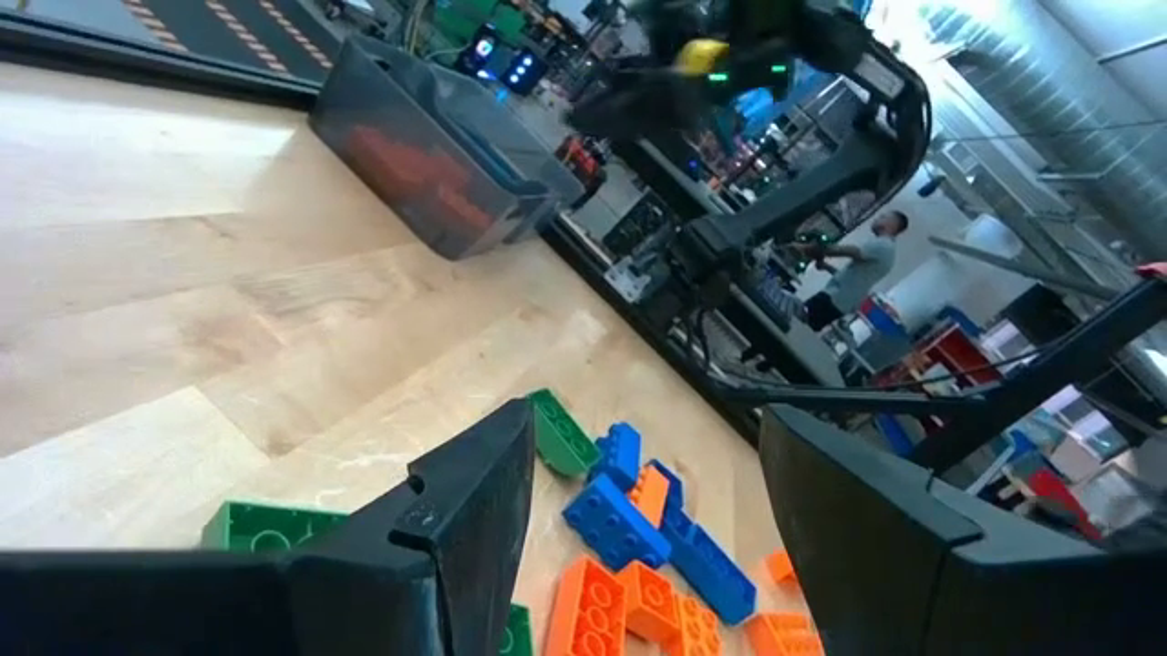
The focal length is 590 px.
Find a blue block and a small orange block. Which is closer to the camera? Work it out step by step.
Blue block: at (602, 512), depth ~ 36.4 cm
Small orange block: at (650, 492), depth ~ 40.8 cm
Compare the depths: 36.4 < 40.8
Answer: blue block
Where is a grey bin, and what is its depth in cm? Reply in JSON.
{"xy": [420, 128], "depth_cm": 47.9}
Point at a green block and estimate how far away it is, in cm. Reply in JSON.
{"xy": [248, 527], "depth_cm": 20.4}
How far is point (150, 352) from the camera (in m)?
0.25
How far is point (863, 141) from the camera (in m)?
0.72
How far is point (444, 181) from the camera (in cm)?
49.1
